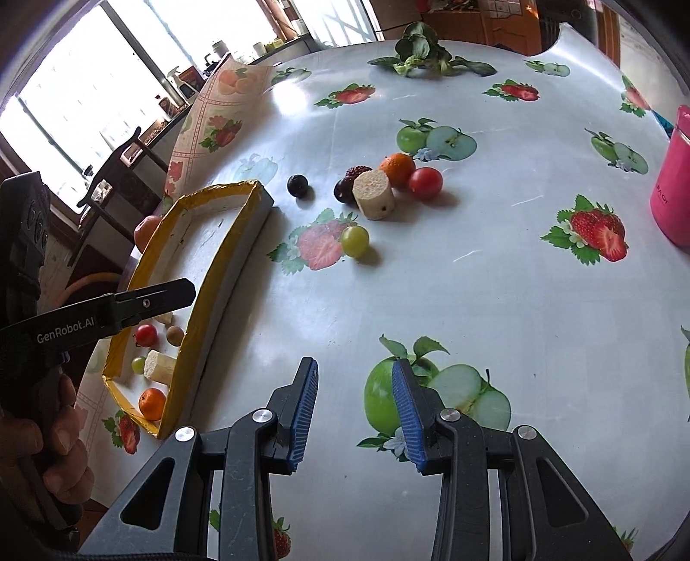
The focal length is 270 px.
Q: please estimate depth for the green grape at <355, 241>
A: About 21 cm.
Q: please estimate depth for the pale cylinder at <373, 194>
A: About 21 cm.
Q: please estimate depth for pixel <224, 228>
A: About 31 cm.
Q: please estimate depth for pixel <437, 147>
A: About 25 cm.
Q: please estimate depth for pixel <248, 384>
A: About 20 cm.
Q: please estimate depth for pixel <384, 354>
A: About 17 cm.
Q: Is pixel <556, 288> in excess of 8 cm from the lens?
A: yes
